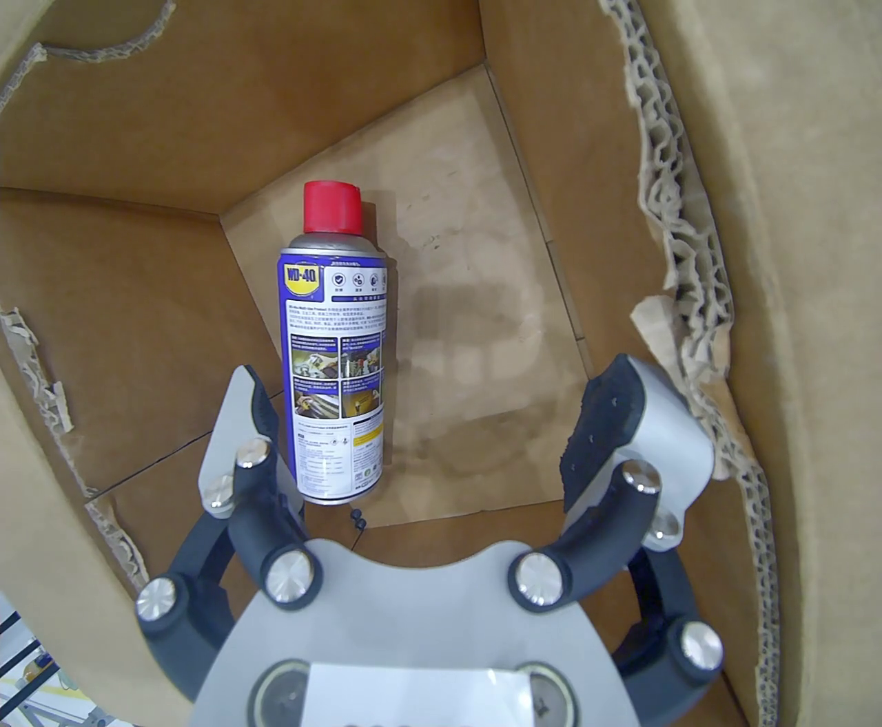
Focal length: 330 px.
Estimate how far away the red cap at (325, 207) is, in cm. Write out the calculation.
Real span ≈ 3.1 cm
Edge pixels: (304, 207), (361, 208)
Apparent span = √((361 - 304)² + (208 - 207)²) = 57 px
Depth = focal length × real span / apparent span = 330 × 3.1 / 57 = 17.9 cm
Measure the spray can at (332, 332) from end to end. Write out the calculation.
Real span ≈ 19.3 cm
Edge pixels: (332, 181), (332, 504)
Apparent span = 504 - 181 = 323 px
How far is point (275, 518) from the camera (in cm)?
7.1
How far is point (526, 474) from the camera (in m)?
0.24
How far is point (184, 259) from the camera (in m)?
0.21
